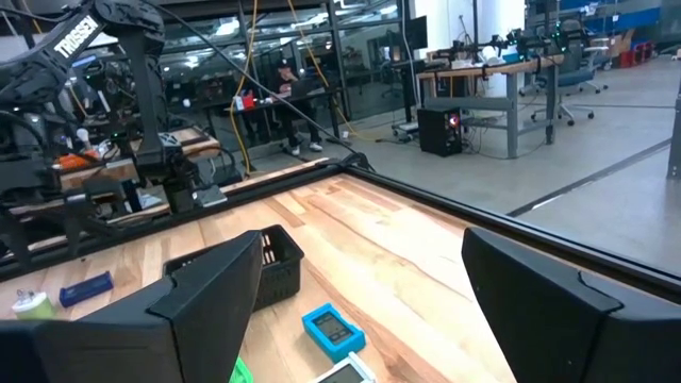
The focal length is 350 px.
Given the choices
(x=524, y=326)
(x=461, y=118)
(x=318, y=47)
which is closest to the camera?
(x=524, y=326)

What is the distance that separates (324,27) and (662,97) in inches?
157.49

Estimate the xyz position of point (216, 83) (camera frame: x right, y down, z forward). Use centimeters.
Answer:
(-146.4, -128.3, 413.1)

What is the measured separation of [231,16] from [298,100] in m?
1.294

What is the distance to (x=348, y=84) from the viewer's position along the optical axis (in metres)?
4.569

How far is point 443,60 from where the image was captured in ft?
11.499

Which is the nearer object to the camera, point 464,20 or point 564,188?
point 564,188

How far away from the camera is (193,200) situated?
0.718 m

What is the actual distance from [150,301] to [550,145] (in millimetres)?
4015

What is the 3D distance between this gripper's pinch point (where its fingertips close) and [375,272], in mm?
341

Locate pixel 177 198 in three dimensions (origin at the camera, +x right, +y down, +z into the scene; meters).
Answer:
(-0.327, 0.015, 0.699)

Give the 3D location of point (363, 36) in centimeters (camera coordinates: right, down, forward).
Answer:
(31.5, -200.3, 449.3)

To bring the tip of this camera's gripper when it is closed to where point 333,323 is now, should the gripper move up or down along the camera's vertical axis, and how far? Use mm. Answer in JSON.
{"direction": "down", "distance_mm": 114}

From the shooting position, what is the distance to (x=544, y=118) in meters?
3.612

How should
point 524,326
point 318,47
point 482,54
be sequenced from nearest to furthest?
1. point 524,326
2. point 482,54
3. point 318,47

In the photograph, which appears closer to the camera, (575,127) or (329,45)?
(575,127)

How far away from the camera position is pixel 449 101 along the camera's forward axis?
137.91 inches

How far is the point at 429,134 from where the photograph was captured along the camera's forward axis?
3.617 meters

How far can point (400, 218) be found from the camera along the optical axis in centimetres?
56.9

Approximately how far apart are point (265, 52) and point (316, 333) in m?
4.424

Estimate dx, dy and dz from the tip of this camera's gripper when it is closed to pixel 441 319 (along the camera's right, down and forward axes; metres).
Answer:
(0.091, 0.110, 0.235)

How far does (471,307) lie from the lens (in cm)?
35.1

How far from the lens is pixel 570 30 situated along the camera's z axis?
3.279 metres

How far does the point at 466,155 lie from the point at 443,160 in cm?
25.1

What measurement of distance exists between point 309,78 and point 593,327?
15.005 ft

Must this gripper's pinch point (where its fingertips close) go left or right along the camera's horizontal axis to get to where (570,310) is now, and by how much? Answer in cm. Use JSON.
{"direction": "right", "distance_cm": 3.3}
